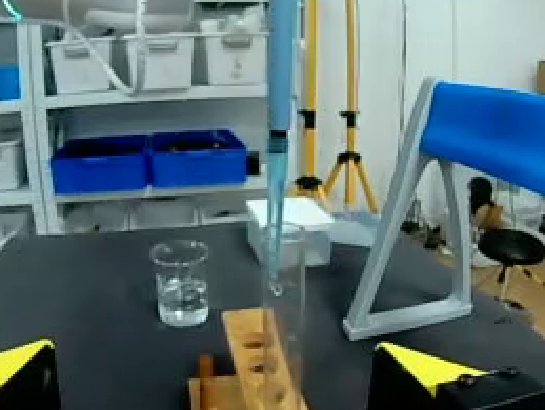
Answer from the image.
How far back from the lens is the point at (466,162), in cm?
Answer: 34.2 centimeters
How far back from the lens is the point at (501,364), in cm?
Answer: 39.2 centimeters
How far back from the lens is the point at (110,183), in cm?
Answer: 179.0 centimeters
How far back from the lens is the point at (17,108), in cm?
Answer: 163.3 centimeters
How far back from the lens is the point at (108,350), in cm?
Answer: 42.5 centimeters
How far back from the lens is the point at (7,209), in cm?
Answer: 202.1 centimeters
